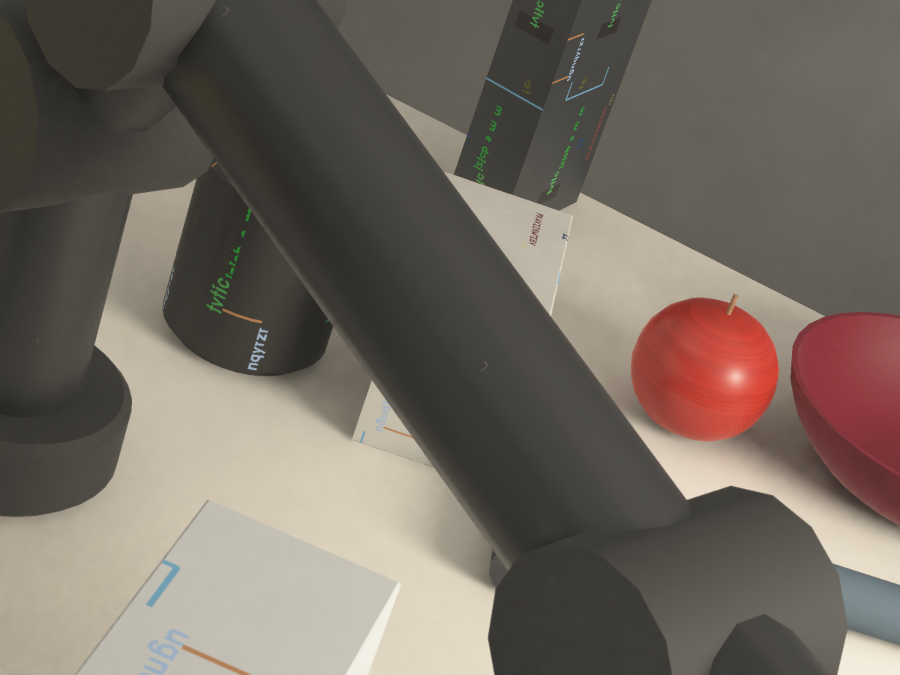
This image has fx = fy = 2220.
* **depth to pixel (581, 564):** 0.652 meters
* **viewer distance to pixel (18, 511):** 0.848 meters
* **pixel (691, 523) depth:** 0.674 meters
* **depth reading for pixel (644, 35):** 1.379 meters
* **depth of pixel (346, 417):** 0.980 meters
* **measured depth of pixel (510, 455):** 0.676 meters
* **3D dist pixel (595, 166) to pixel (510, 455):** 0.768 meters
